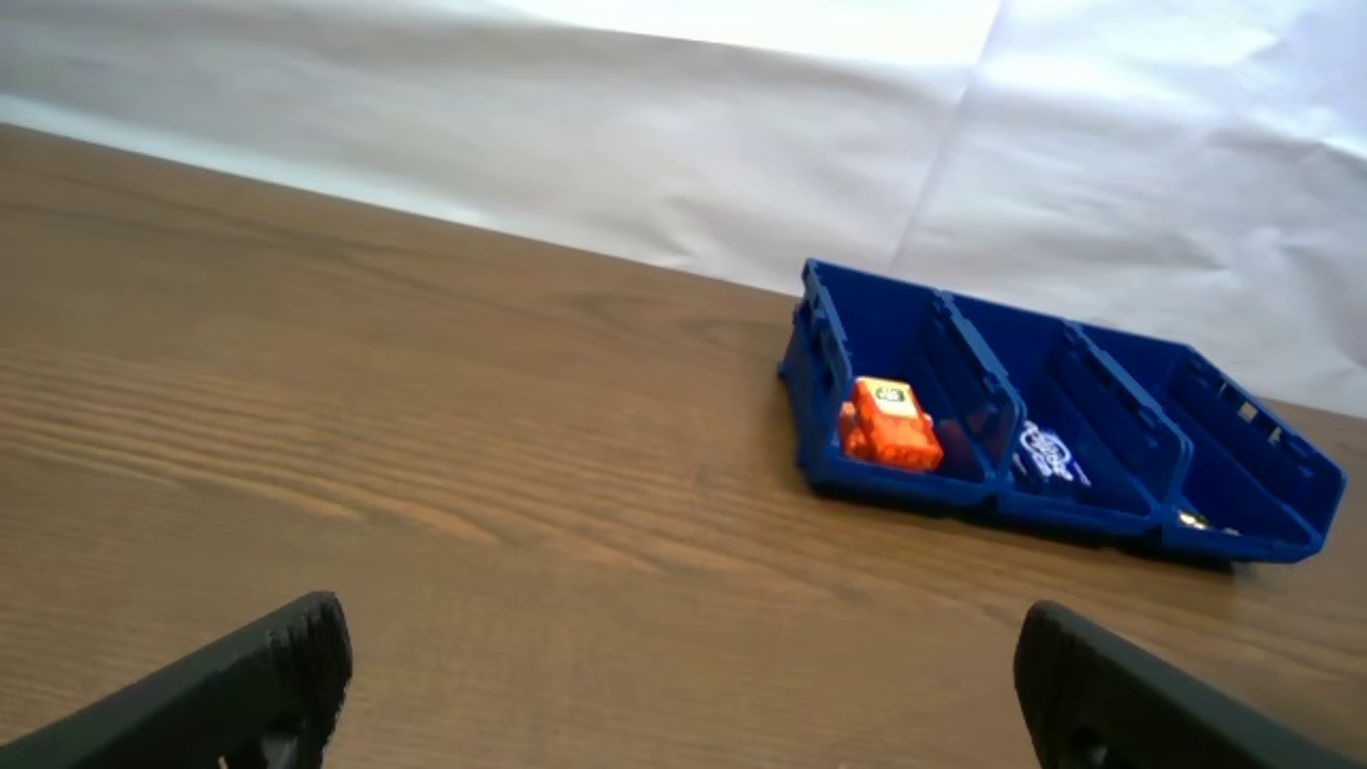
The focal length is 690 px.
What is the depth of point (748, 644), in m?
0.30
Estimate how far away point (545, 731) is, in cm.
24.6
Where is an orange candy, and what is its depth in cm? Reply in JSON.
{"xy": [885, 424], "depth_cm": 39.2}
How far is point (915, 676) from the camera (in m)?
0.30
